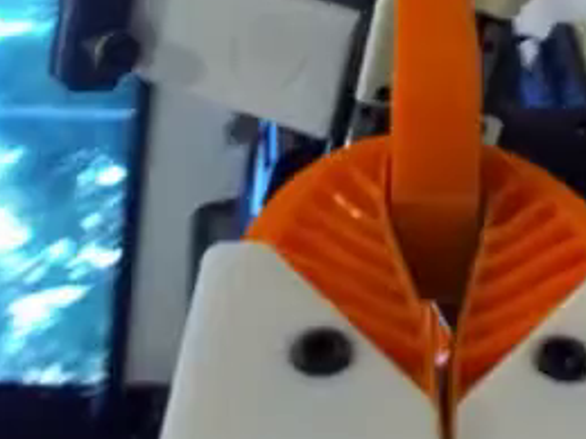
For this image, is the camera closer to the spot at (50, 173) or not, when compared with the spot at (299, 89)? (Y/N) N
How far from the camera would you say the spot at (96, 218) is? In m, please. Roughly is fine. 2.6 metres
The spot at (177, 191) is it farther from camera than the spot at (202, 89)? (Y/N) Y
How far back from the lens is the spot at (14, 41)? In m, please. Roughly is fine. 3.0 metres
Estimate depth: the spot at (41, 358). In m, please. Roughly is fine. 2.4 metres
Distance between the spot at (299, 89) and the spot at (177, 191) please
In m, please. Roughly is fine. 2.3 metres
